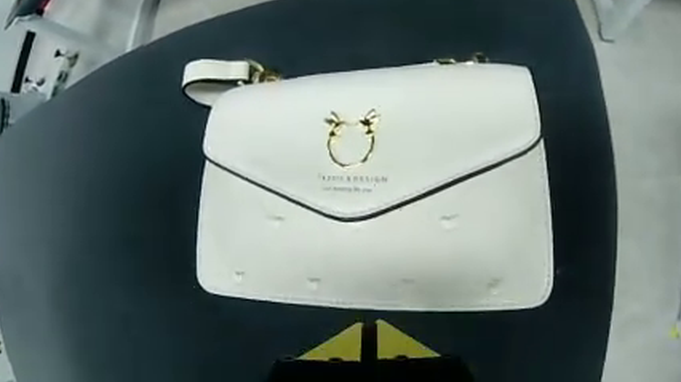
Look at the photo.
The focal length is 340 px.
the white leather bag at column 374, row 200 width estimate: 12.5cm.
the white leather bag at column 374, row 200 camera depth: 15.7cm.
